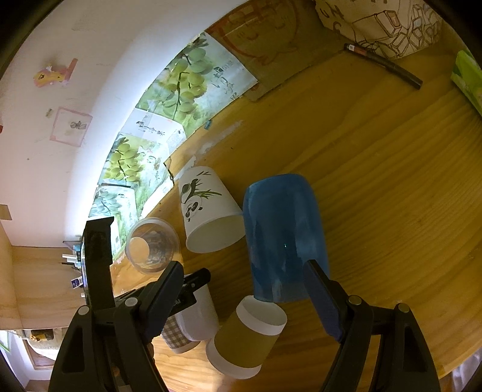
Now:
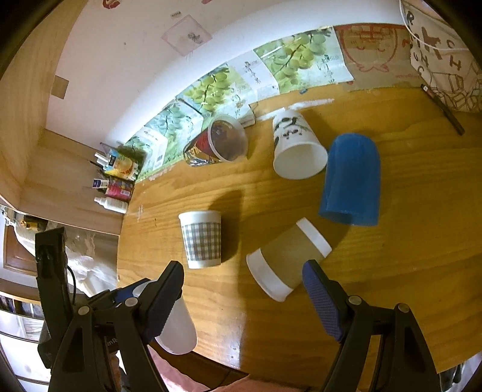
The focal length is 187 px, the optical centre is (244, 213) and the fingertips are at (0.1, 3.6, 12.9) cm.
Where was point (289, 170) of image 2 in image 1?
[207, 246]
